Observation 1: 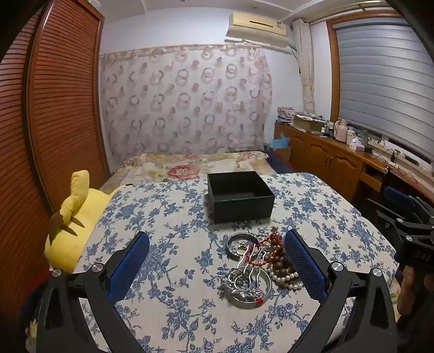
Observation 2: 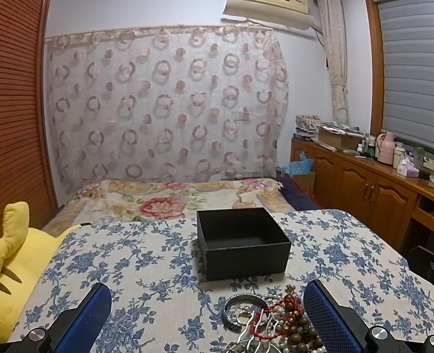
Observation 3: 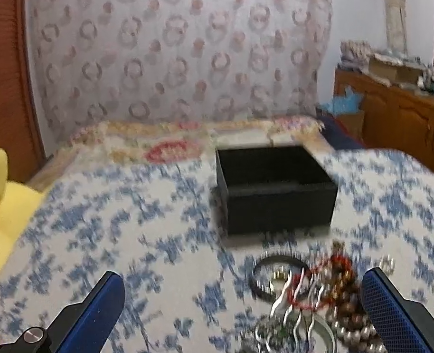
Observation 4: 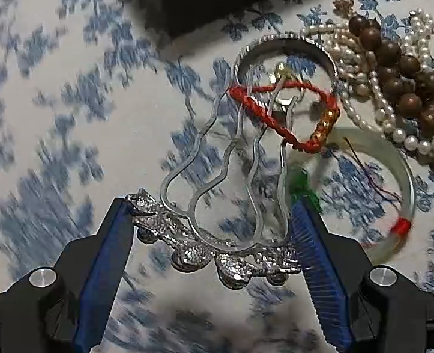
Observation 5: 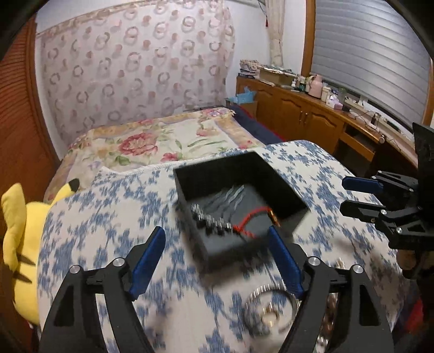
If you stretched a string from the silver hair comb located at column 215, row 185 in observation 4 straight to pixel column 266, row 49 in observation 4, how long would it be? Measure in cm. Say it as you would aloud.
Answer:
nine centimetres
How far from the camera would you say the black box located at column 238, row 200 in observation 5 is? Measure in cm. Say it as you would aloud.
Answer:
twenty-five centimetres
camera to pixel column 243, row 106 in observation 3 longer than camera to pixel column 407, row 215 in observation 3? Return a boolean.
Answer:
true
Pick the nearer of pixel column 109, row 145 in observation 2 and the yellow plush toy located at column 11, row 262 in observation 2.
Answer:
the yellow plush toy located at column 11, row 262 in observation 2
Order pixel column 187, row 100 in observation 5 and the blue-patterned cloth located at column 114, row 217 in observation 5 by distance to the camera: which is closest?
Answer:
the blue-patterned cloth located at column 114, row 217 in observation 5
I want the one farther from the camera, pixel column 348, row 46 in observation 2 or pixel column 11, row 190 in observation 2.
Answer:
pixel column 348, row 46 in observation 2
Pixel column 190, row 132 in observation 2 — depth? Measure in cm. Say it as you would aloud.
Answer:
two hundred twenty centimetres
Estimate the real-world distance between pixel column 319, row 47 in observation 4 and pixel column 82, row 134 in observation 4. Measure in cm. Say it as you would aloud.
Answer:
fifteen centimetres
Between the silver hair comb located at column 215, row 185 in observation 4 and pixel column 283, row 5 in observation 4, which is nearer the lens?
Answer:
the silver hair comb located at column 215, row 185 in observation 4
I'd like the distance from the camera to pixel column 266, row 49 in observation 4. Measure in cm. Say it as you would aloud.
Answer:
twenty-two centimetres
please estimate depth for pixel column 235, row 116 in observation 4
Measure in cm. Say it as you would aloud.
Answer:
twenty centimetres
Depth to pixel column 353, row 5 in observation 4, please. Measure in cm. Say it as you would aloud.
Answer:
twenty-three centimetres
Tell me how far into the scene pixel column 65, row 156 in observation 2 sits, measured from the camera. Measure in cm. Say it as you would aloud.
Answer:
one hundred ninety-six centimetres
